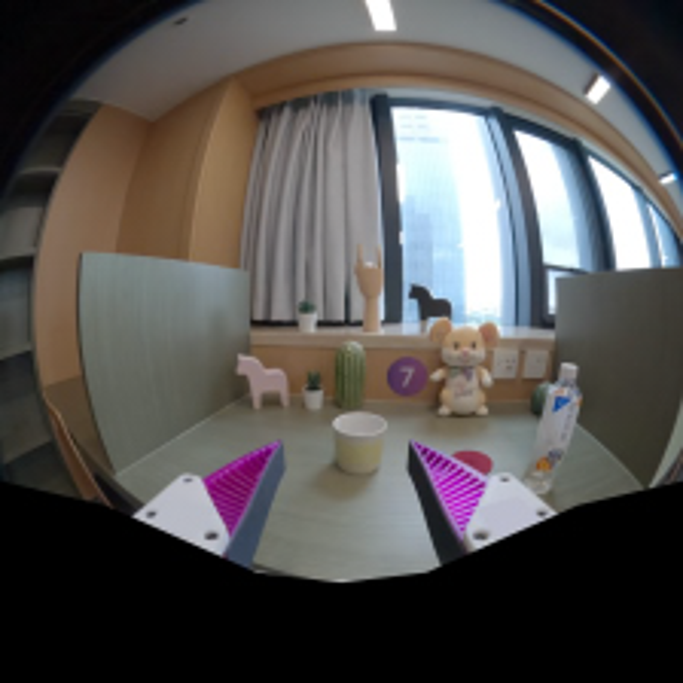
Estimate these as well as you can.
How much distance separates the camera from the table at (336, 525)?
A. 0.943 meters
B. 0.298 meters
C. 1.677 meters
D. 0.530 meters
B.

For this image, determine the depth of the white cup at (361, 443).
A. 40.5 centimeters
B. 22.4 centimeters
A.

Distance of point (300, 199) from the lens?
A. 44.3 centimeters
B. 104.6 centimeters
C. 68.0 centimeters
B.

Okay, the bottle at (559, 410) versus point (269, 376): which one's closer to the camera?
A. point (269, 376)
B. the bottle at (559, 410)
B.

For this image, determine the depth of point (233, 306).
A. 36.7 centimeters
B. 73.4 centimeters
B.

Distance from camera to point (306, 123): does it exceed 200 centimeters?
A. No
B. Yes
A.

